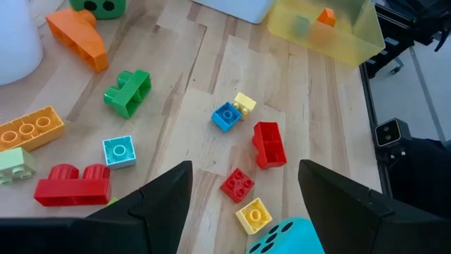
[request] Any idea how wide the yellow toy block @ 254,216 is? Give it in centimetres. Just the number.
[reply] 3.5
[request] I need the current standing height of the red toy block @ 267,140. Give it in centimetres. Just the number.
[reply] 3.9
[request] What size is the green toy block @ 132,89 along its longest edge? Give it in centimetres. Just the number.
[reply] 6.6
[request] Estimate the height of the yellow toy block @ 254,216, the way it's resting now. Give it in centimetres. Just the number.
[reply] 2.2
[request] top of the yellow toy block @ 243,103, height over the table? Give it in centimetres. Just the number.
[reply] 3.2
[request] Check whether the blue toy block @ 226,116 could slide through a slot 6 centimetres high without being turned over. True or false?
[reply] true
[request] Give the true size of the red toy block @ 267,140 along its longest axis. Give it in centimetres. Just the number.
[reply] 6.5
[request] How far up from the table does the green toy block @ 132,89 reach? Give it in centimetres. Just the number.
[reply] 3.3
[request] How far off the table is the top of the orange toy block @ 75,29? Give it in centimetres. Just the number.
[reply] 3.2
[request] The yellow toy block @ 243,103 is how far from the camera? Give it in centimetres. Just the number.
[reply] 34.3
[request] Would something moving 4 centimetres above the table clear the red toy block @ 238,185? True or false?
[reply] true
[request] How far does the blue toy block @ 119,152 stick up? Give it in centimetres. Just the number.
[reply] 2.5
